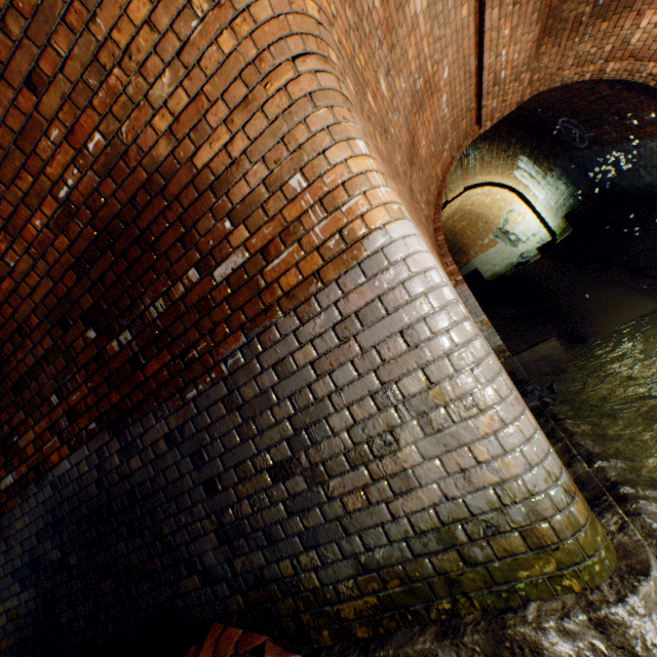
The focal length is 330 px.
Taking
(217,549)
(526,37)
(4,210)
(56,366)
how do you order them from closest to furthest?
(217,549) < (4,210) < (56,366) < (526,37)

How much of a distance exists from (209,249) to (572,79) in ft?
23.5

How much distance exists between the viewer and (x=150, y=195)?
192 centimetres

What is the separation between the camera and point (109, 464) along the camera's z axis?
233 cm

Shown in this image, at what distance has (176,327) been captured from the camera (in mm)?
2006

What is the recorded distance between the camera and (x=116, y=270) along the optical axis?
211 cm

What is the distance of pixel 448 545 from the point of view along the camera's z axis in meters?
1.43

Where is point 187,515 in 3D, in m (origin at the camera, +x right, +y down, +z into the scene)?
(-0.88, 1.17, 2.05)

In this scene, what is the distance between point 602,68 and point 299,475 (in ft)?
25.0

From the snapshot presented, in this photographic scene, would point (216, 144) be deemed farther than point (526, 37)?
No

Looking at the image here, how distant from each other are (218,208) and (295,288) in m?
0.64

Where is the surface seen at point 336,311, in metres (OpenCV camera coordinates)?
(0.04, -0.08, 1.60)

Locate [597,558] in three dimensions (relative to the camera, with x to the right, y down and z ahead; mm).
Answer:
(1029, 880, 1254)

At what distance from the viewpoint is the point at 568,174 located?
380 inches

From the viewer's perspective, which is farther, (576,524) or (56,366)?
(56,366)

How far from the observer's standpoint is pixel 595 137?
788 cm

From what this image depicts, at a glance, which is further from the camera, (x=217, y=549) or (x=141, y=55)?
(x=217, y=549)

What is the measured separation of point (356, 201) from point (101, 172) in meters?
1.56

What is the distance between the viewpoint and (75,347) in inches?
92.9

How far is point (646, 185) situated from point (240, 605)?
10573 millimetres

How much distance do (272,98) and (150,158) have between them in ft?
2.59

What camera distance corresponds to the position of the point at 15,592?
9.46ft

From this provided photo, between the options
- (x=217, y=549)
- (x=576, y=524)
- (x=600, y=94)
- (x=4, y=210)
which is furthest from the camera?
(x=600, y=94)
